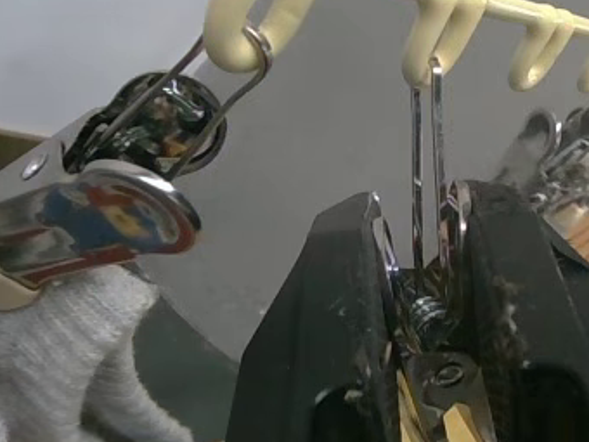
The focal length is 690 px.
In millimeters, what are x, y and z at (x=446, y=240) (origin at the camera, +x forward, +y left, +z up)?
(88, -20, -2)

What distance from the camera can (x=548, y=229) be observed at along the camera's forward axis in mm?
82

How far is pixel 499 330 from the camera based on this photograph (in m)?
0.066

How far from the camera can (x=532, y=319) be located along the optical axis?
65mm

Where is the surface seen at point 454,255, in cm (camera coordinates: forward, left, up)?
(8.4, -2.0, -0.4)

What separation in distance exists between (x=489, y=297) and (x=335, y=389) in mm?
19

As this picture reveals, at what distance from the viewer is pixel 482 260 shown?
0.075 metres

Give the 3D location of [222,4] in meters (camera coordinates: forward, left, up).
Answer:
(0.092, 0.010, 0.030)

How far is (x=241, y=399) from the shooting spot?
0.068 metres

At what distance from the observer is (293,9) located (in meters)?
0.099

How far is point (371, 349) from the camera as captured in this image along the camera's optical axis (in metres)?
0.069

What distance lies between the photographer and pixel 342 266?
8.0 cm

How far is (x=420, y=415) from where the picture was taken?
94mm
